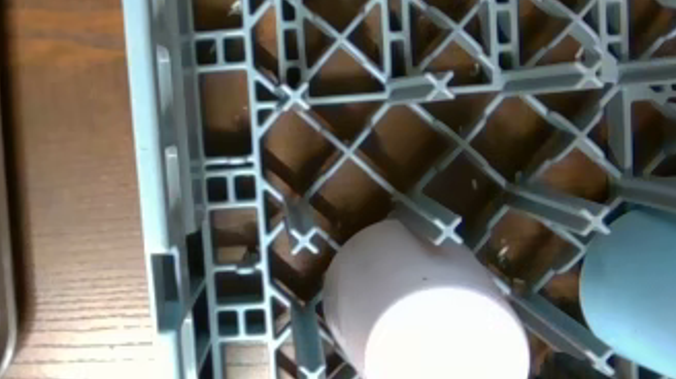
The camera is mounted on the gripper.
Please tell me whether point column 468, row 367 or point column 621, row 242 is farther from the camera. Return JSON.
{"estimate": "point column 621, row 242"}
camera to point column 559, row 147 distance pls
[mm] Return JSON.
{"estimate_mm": 339}
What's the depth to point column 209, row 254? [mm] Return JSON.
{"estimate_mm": 325}
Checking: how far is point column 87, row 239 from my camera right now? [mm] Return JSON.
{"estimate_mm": 333}
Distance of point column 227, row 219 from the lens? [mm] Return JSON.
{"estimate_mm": 331}
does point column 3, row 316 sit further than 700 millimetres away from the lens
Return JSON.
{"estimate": false}
